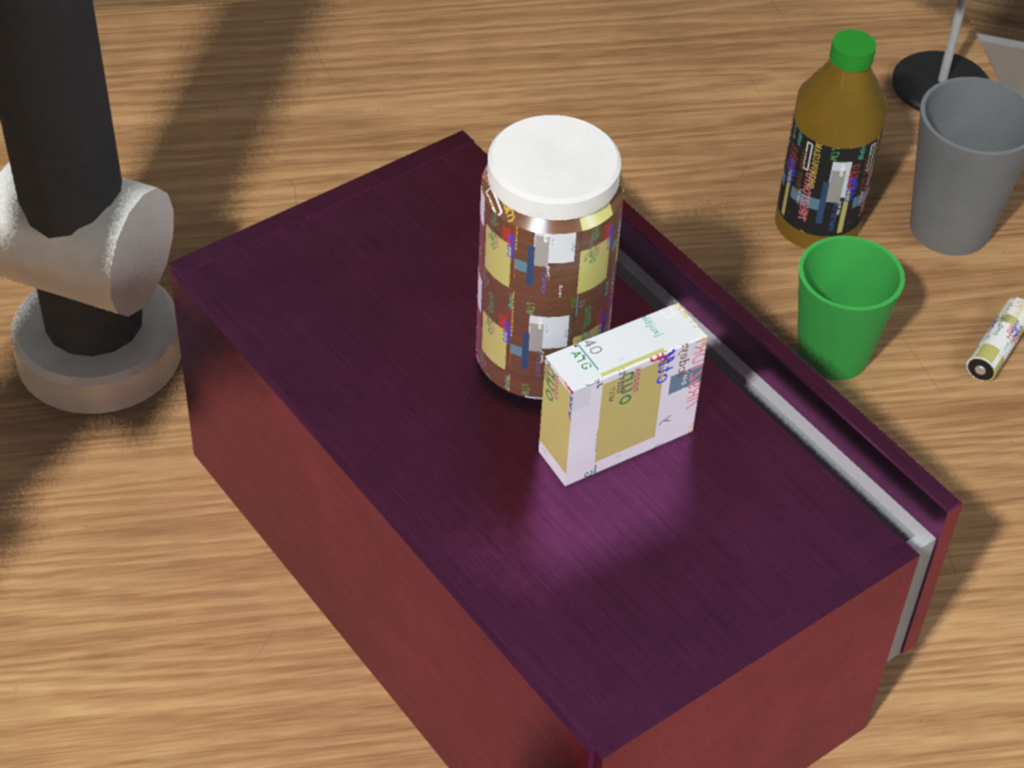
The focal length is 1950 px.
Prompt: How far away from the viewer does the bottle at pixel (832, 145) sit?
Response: 1.35 m

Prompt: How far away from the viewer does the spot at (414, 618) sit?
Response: 1.06 m

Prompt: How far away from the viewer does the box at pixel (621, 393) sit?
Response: 1.02 m

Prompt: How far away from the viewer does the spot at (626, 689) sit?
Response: 0.97 m

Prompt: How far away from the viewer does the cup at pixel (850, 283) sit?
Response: 1.34 m

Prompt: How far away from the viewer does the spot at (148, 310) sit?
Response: 1.31 m

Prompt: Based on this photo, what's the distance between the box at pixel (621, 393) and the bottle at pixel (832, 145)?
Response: 0.41 m

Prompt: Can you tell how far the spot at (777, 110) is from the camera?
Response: 1.53 m

